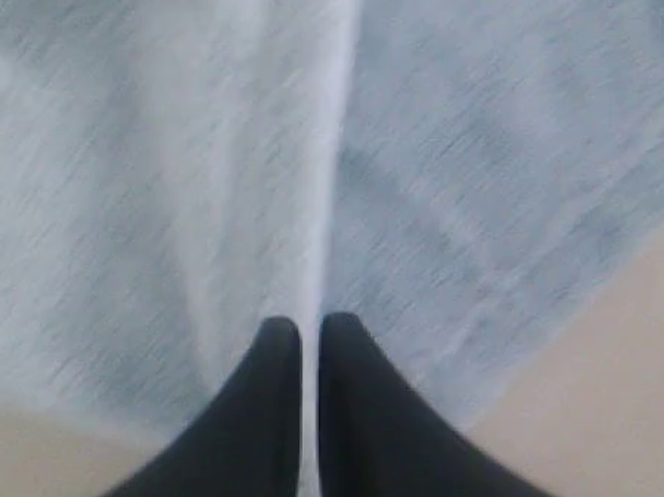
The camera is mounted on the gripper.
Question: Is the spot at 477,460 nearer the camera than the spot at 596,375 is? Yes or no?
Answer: Yes.

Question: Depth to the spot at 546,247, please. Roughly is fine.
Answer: Approx. 20 centimetres.

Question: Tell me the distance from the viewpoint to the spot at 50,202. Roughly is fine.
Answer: Approx. 20 centimetres.

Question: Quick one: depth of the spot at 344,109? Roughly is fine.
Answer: Approx. 19 centimetres.

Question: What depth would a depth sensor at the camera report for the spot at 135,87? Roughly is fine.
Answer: Approx. 19 centimetres.

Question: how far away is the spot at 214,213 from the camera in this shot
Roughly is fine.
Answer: Approx. 20 centimetres.

